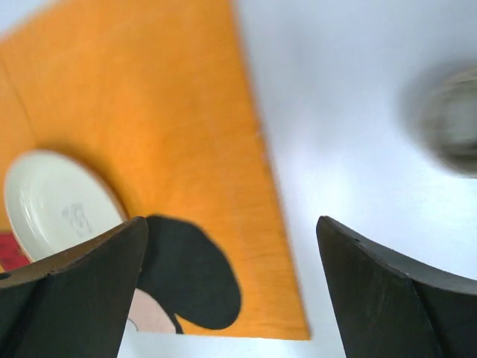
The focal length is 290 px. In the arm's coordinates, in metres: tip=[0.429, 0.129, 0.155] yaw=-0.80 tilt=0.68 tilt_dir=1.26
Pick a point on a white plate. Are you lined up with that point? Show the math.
White plate: pixel (60, 205)
Spot straight below the gripper: (284, 166)
Gap right in the picture ≈ -0.292 m
Gap up in the picture ≈ -0.078 m
Picture right, in the arm's axes = (cos(yaw), sin(yaw)) = (cos(-0.80), sin(-0.80)) = (0.697, -0.717)
Picture up, in the arm's axes = (-sin(yaw), cos(yaw)) = (0.717, 0.697)
Move = gap right × picture right + gap up × picture up = -0.292 × (0.697, -0.717) + (-0.078) × (0.717, 0.697) = (-0.259, 0.155) m
Goal = tip + move = (0.429, 0.129) + (-0.259, 0.155) = (0.170, 0.284) m
Length of the move = √((-0.259)² + 0.155²) = 0.302 m
Lined up (within 0.02 m)? 0.302 ≥ 0.02, so no
